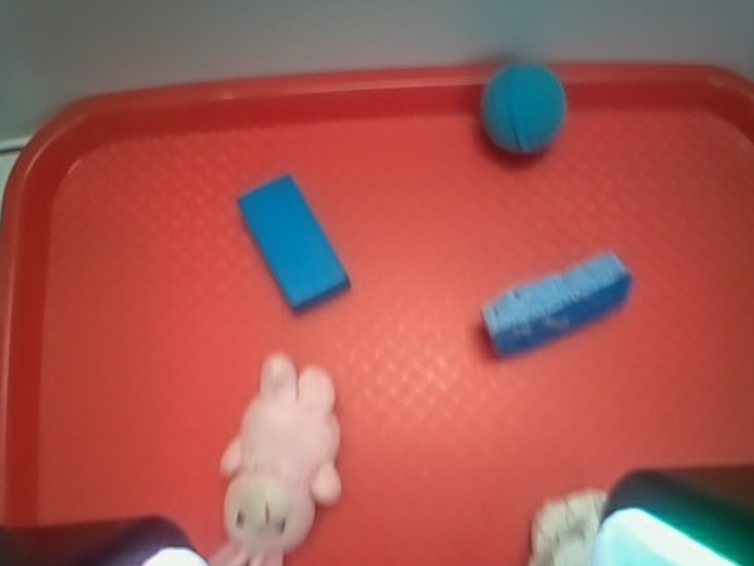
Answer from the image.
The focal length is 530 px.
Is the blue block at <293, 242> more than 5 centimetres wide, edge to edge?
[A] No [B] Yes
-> A
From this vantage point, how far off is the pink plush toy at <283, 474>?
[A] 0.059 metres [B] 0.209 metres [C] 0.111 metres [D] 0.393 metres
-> B
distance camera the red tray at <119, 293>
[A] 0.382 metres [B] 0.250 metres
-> B
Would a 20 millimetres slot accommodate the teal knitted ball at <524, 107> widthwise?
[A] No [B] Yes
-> A
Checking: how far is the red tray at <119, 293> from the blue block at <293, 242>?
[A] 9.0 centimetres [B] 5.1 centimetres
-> A
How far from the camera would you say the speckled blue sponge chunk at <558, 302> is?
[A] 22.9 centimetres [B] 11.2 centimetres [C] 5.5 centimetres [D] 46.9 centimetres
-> A
